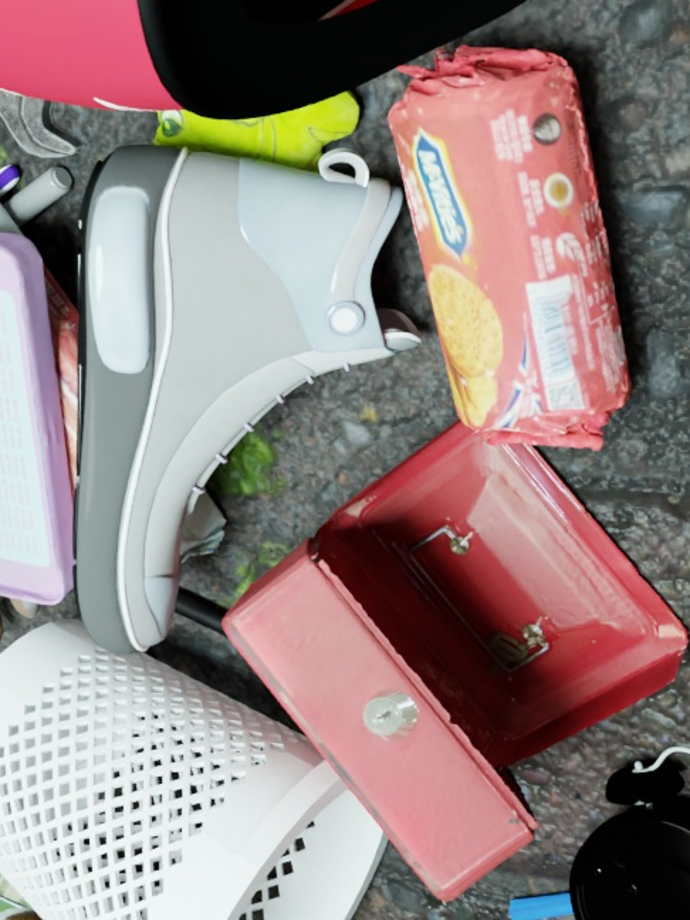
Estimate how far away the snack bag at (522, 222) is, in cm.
54.8
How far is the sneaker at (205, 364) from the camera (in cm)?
62.4
